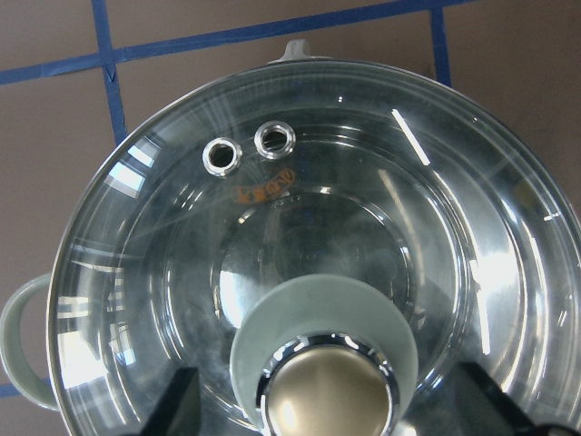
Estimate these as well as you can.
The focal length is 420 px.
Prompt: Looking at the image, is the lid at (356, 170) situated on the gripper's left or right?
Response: Right

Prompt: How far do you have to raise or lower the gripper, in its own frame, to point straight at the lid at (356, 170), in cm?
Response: Up by 7.9cm

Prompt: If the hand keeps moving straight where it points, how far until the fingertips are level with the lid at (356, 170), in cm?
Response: ~10.9cm

